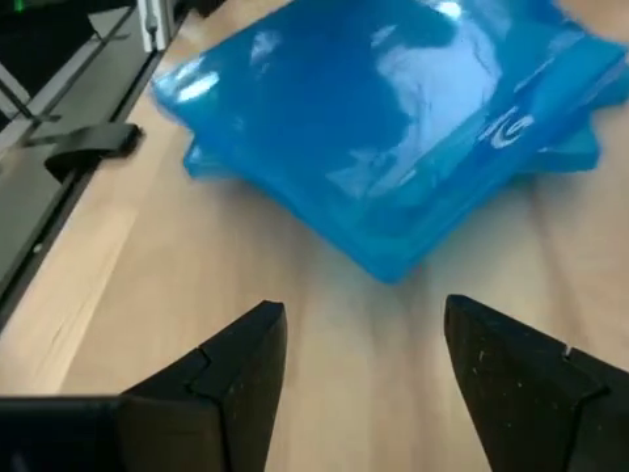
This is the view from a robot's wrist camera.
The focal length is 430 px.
From this vantage point, how far off is the point at (575, 241)?
A: 302 mm
B: 151 mm
B: 151 mm
The point at (624, 28) is how far from the camera?
A: 126 mm
B: 39 mm
C: 225 mm
D: 70 mm
C: 225 mm
So how far away from us is the point at (188, 311) in this picture?
A: 172 mm
B: 277 mm
A: 172 mm
What's the camera's distance to the point at (380, 422)?
A: 128 mm
B: 388 mm
C: 223 mm
D: 676 mm
A: 128 mm
quick q: the point at (138, 286) under 300 mm from the cam?
A: Yes
B: No
A: Yes
